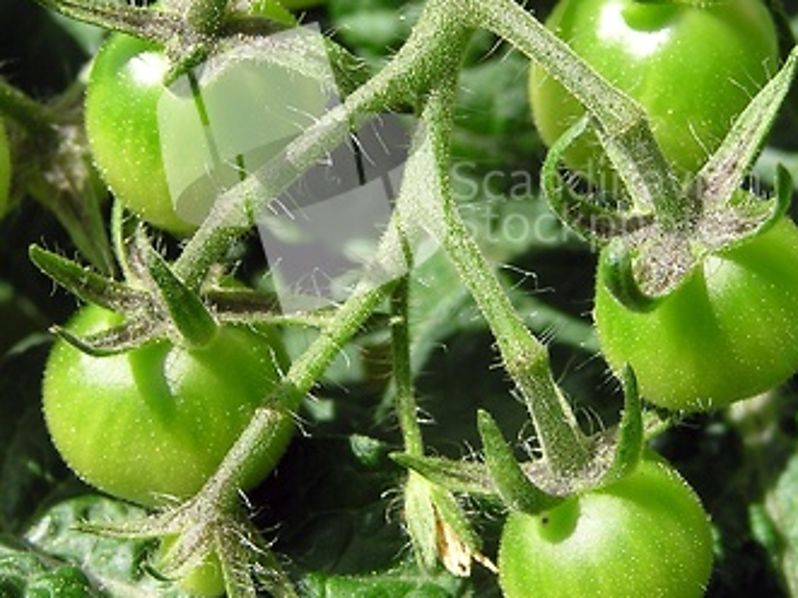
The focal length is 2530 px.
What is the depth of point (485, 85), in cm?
29.8
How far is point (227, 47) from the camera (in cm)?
22.5
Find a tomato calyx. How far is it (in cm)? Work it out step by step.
Position in the image: (669, 213)
Edges: (594, 244), (796, 68)
Apparent size = sqrt((796 - 594)**2 + (244 - 68)**2) = 268 px
Physical size ~ 2.4 cm
Depth = focal length * physical size / apparent size = 2530 * 2.4 / 268 = 22.7 cm
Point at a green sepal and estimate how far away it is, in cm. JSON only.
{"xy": [746, 138], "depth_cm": 22.4}
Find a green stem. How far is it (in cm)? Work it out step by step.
Position in the image: (497, 305)
Edges: (425, 107), (574, 473)
Apparent size = sqrt((574 - 425)**2 + (473 - 107)**2) = 395 px
Physical size ~ 3.5 cm
Depth = focal length * physical size / apparent size = 2530 * 3.5 / 395 = 22.4 cm
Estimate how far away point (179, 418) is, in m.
0.231
